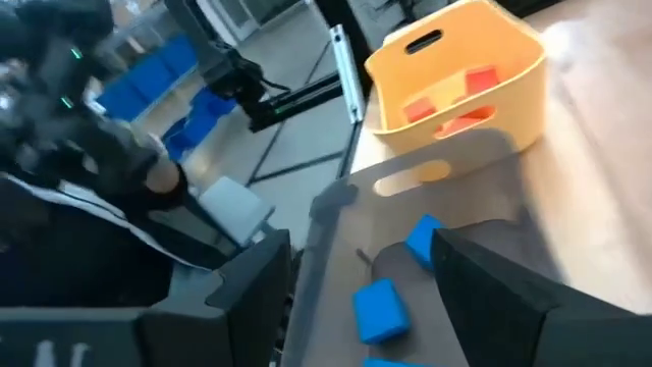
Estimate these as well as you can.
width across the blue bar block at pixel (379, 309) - 0.034 m
